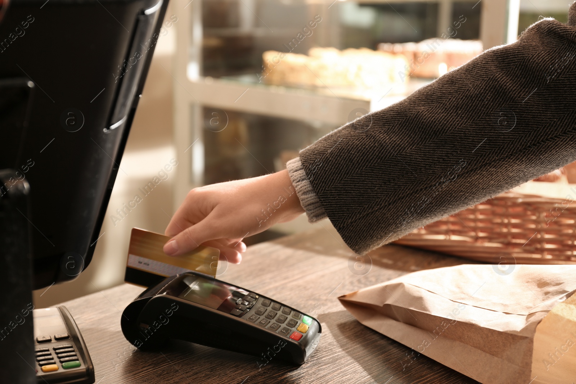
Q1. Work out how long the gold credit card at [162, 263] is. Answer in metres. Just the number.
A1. 0.081

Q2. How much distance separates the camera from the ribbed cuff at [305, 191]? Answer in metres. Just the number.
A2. 0.640

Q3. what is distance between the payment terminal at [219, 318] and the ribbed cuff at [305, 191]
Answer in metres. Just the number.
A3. 0.129

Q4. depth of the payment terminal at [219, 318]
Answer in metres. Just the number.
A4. 0.612

